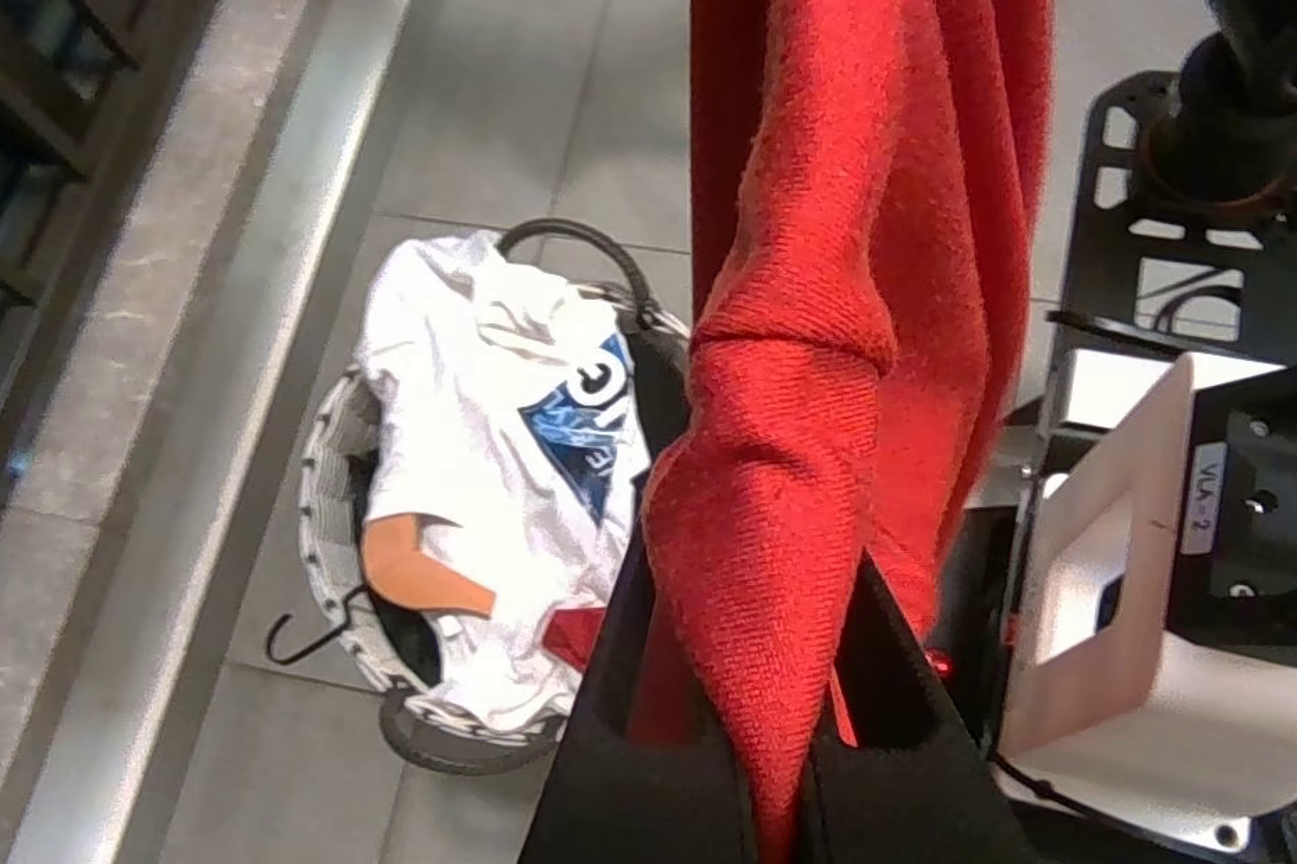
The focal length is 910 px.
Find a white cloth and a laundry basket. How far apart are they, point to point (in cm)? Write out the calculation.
White cloth: at (492, 353), depth ≈ 75.9 cm
Laundry basket: at (337, 506), depth ≈ 79.8 cm
Offset in the image plane ≈ 19.3 cm
Depth offset = 79.8 - 75.9 = 3.9 cm
Distance = √(offset in the image plane² + depth offset²) = √(19.3² + 3.9²) = 19.7 cm
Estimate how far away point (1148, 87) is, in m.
0.591
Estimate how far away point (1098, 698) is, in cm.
38.1
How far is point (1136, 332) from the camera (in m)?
0.584
